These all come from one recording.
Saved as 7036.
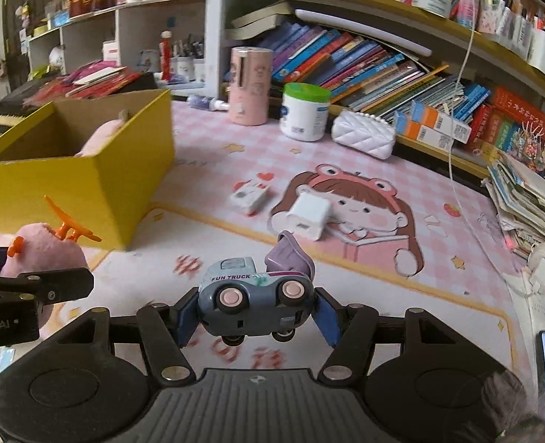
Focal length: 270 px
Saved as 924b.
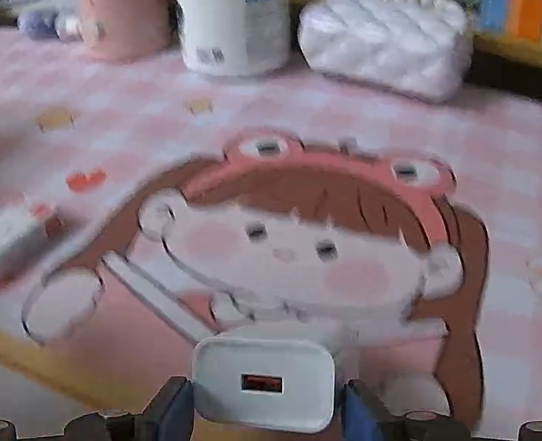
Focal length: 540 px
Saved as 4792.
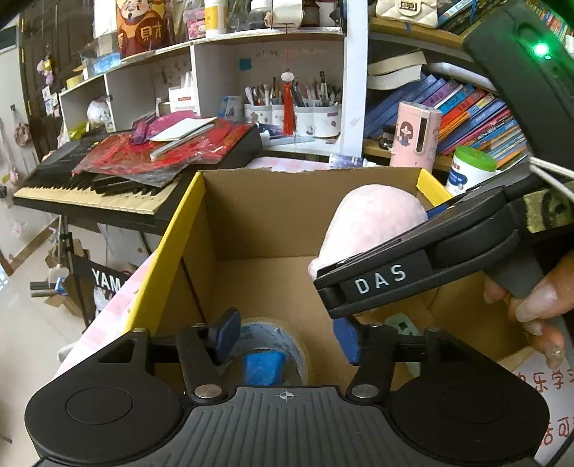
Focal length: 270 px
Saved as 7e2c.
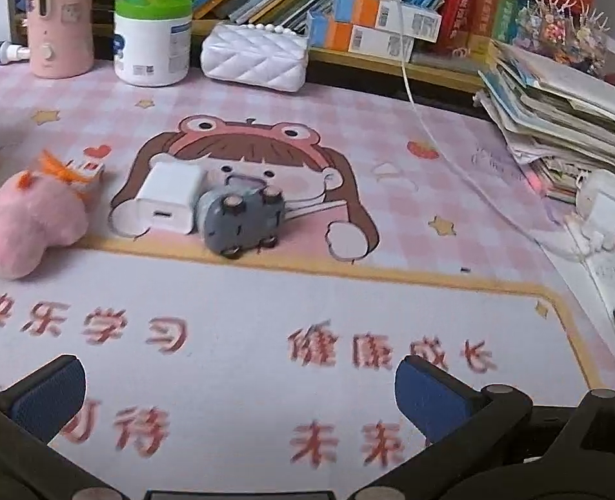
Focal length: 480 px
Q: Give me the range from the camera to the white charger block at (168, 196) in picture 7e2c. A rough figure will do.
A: 320 mm
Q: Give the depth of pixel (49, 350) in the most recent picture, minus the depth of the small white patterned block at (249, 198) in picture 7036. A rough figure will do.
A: -99 mm
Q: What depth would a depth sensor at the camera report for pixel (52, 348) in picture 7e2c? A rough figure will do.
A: 238 mm
